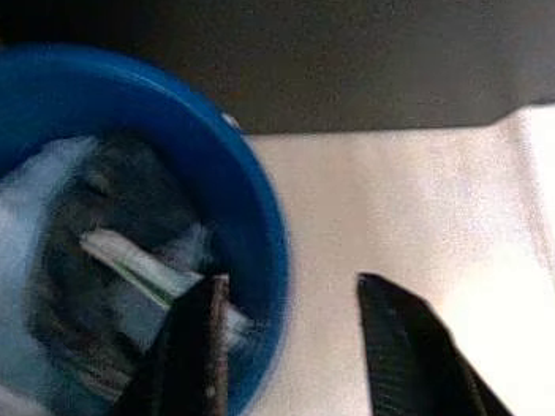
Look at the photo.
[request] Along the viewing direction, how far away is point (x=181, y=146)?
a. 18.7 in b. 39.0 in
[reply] a
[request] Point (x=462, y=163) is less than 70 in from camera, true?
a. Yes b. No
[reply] a
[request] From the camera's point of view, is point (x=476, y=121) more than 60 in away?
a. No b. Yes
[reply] a
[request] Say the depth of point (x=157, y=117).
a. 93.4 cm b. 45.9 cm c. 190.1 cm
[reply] b
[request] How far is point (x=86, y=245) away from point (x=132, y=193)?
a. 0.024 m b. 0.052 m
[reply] b
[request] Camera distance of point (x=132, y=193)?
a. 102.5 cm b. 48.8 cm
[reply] b
